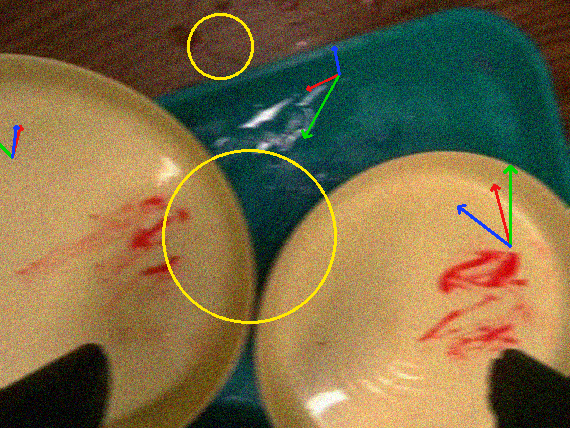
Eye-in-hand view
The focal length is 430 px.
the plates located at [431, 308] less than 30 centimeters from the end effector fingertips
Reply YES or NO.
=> YES
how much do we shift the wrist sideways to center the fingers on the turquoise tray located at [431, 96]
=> right: 6.9 centimeters
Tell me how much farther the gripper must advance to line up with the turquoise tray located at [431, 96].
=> approximately 15.8 centimeters
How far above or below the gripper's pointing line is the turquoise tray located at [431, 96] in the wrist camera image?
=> up: 3.0 centimeters
